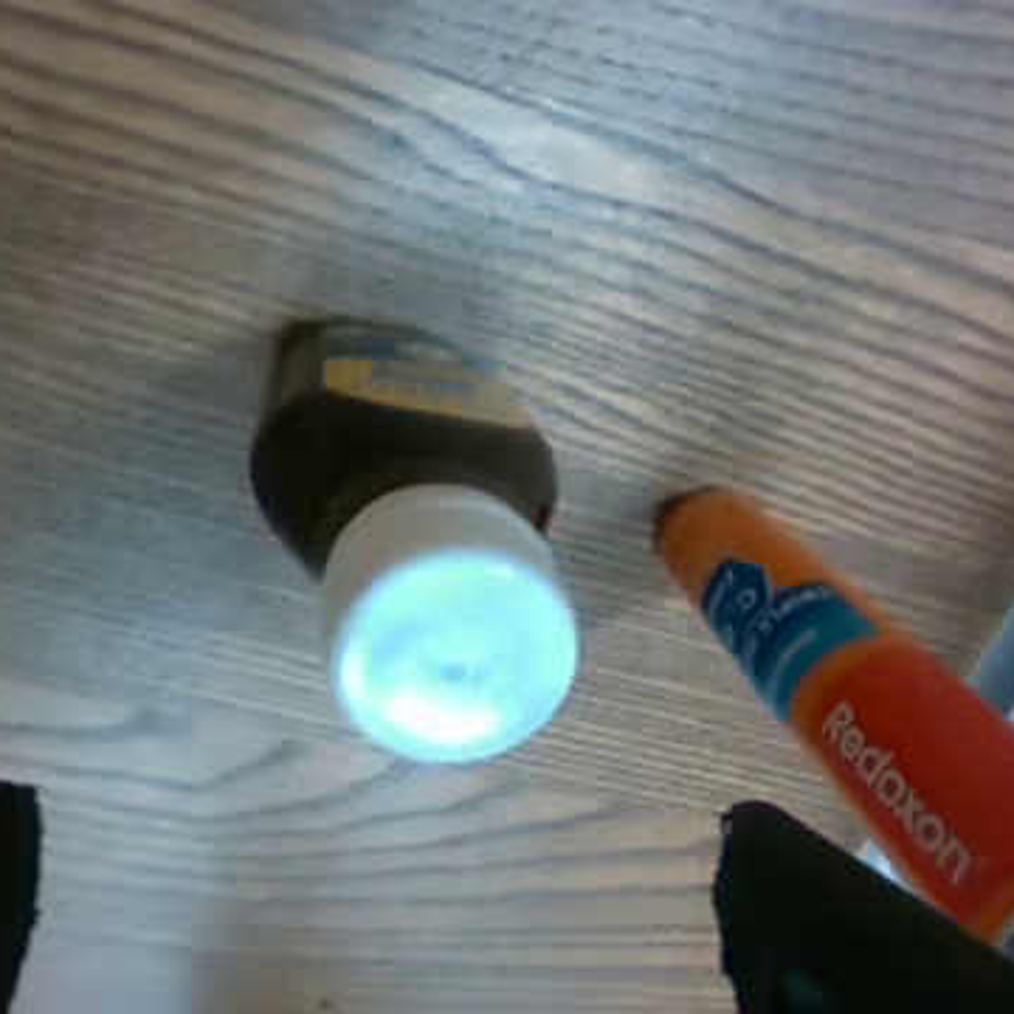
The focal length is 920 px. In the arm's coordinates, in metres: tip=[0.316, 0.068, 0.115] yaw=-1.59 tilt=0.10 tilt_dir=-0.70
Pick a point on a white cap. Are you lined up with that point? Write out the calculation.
White cap: pixel (449, 623)
Spot straight below the gripper: (359, 745)
Offset right in the image ≈ 0.010 m
Offset up in the image ≈ 0.017 m
Image right, in the arm's axes = (cos(yaw), sin(yaw)) = (cos(-1.59), sin(-1.59)) = (-0.019, -1.000)
Image up, in the arm's axes = (-sin(yaw), cos(yaw)) = (1.000, -0.019)
Move = offset right × image right + offset up × image up = 0.010 × (-0.019, -1.000) + 0.017 × (1.000, -0.019) = (0.017, -0.010) m
New position = tip + move = (0.316, 0.068) + (0.017, -0.010) = (0.333, 0.058) m
Distance to move = √(0.017² + (-0.010)²) = 0.01972 m
Lined up (within 0.02 m)? 0.01972 < 0.02, so yes
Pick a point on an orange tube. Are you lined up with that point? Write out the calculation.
Orange tube: pixel (987, 821)
Spot straight below the gripper: (359, 745)
Offset right in the image ≈ 0.084 m
Offset up in the image ≈ -0.015 m
Image right, in the arm's axes = (cos(yaw), sin(yaw)) = (cos(-1.59), sin(-1.59)) = (-0.019, -1.000)
Image up, in the arm's axes = (-sin(yaw), cos(yaw)) = (1.000, -0.019)
Move = offset right × image right + offset up × image up = 0.084 × (-0.019, -1.000) + (-0.015) × (1.000, -0.019) = (-0.017, -0.084) m
New position = tip + move = (0.316, 0.068) + (-0.017, -0.084) = (0.299, -0.016) m
Distance to move = √((-0.017)² + (-0.084)²) = 0.086 m
Lined up (within 0.02 m)? 0.086 ≥ 0.02, so no
